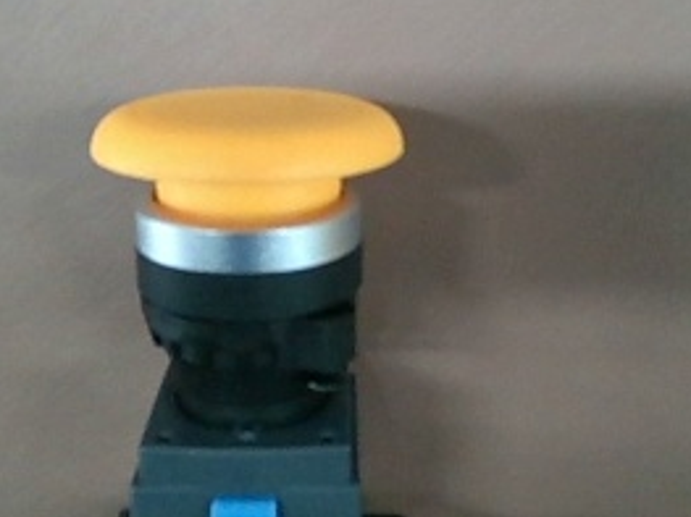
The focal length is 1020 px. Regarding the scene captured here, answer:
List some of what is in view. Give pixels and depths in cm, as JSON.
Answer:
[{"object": "yellow button", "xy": [245, 358], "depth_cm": 13.1}, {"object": "orange-capped button", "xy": [245, 153], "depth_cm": 12.4}]

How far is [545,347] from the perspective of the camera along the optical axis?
0.16 m

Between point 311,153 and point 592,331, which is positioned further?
point 592,331

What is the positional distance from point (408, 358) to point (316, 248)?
39 millimetres

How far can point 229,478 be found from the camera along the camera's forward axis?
0.13 m

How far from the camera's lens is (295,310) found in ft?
0.42

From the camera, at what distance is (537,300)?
15.5cm

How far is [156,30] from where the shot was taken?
0.15m

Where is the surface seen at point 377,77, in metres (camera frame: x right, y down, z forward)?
(0.005, -0.027, 0.150)

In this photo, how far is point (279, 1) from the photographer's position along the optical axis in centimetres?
14.9

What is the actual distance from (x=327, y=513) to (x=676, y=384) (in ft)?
0.20

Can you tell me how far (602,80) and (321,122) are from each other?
44 mm

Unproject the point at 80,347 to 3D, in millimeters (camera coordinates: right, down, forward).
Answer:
(-43, 14, 166)

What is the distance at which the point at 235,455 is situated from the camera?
128 millimetres

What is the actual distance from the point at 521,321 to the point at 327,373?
3.6 cm

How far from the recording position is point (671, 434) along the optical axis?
0.518 feet
